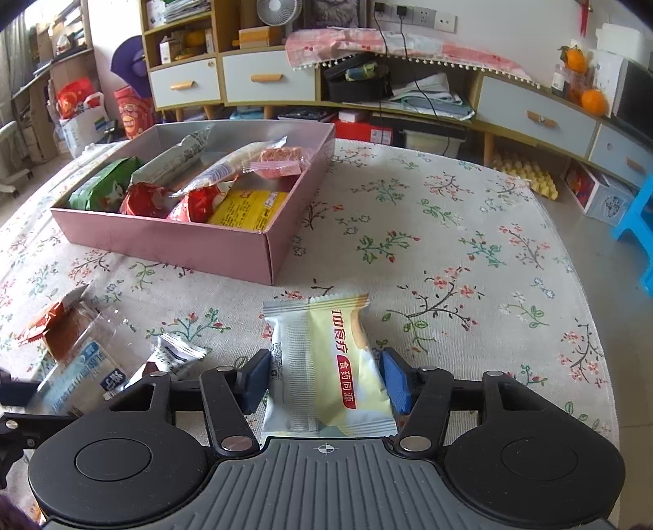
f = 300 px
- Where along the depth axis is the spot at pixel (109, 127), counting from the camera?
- 1.231 metres
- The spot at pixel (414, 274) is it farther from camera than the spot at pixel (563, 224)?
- no
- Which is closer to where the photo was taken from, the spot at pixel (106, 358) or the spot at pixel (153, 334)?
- the spot at pixel (106, 358)
